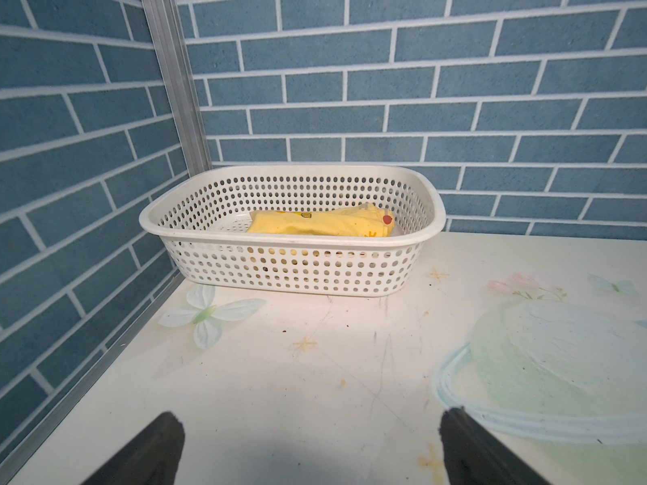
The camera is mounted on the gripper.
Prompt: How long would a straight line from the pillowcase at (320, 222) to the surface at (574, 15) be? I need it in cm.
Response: Best guess: 36.3 cm.

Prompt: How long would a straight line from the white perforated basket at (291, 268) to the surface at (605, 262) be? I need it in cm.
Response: Best guess: 41.4 cm.

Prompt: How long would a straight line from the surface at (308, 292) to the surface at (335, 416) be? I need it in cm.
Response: Best guess: 13.5 cm.

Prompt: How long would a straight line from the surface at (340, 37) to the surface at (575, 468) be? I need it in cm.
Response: Best guess: 47.4 cm.

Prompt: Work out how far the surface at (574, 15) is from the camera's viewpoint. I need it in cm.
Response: I'd say 33.7 cm.

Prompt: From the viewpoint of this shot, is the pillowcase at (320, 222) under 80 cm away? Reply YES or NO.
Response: YES

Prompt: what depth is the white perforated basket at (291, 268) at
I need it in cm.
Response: The white perforated basket at (291, 268) sits about 29.8 cm away.

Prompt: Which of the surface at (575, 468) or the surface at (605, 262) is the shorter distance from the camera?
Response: It looks like the surface at (575, 468) is nearer.

